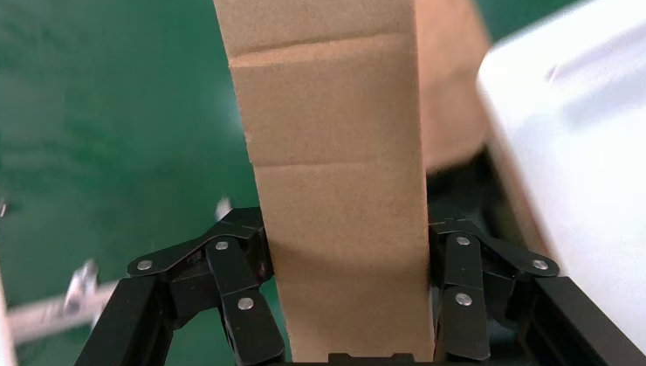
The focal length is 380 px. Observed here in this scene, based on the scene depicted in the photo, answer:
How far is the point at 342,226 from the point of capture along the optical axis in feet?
0.426

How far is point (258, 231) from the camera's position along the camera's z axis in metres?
0.135

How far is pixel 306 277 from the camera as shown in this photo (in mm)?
140

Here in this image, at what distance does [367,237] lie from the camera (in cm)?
13.0

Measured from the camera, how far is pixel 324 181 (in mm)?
125
